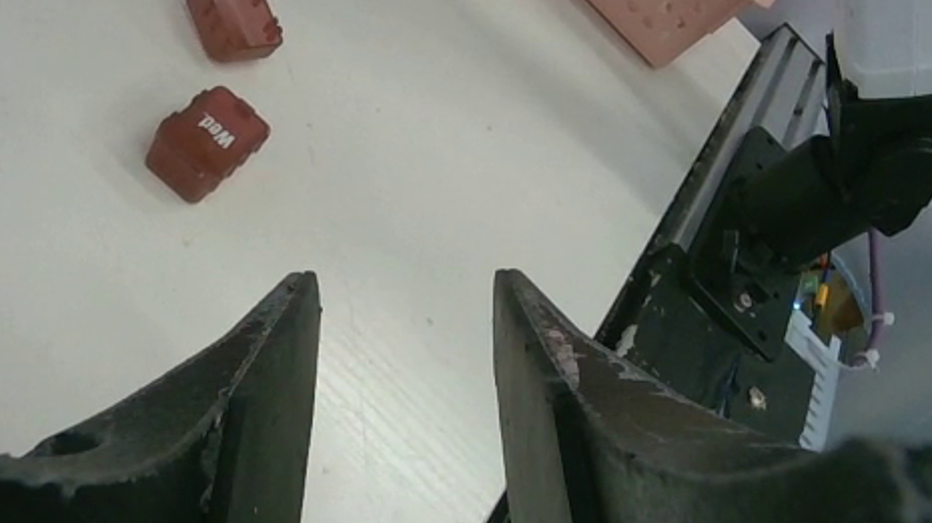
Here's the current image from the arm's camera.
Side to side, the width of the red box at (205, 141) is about 41 mm.
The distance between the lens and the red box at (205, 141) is 279 mm.
